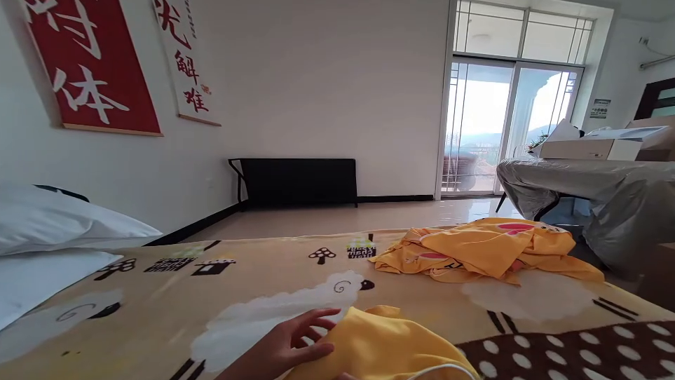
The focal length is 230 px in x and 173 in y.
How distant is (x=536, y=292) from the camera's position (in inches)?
17.07

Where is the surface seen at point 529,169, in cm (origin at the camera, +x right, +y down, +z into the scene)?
(115.0, -17.5, 114.0)

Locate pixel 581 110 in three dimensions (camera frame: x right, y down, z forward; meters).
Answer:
(3.031, -1.370, 2.242)

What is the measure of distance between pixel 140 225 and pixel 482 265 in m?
1.150

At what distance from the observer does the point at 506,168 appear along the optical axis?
135.5 centimetres

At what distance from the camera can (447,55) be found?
81.34 inches

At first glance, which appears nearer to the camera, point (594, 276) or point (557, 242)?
point (594, 276)

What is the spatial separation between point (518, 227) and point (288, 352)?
0.729 m

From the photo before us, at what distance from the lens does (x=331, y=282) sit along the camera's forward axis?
0.622 meters

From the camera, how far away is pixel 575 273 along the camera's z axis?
0.464 metres

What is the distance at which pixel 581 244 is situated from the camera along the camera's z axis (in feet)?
4.205

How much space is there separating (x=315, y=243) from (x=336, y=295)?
0.354 m

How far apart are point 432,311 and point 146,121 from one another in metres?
1.992

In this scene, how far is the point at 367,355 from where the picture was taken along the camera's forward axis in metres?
0.277

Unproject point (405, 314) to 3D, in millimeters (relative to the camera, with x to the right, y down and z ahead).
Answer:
(143, 356, 450)

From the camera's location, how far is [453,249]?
23.27 inches

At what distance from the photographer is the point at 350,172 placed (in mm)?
2412

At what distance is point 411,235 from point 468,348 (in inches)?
17.54

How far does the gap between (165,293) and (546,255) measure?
1045mm
